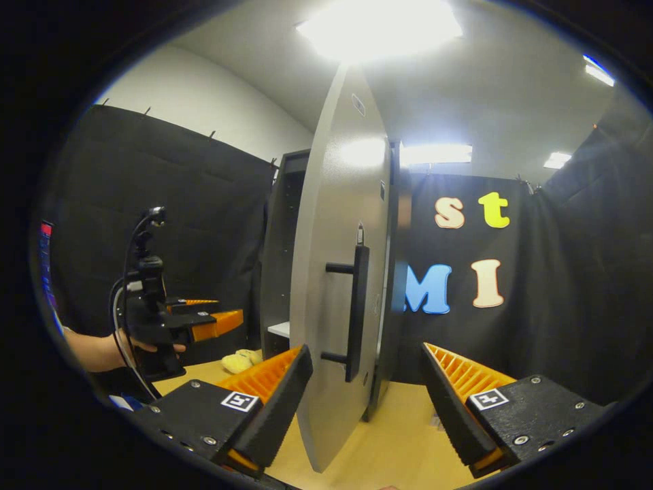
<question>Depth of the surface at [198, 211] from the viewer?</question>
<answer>46.8 inches</answer>
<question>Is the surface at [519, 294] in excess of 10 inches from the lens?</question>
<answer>yes</answer>
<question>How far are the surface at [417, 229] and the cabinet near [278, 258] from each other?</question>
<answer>33.9 inches</answer>
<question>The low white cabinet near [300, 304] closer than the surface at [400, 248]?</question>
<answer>not visible</answer>
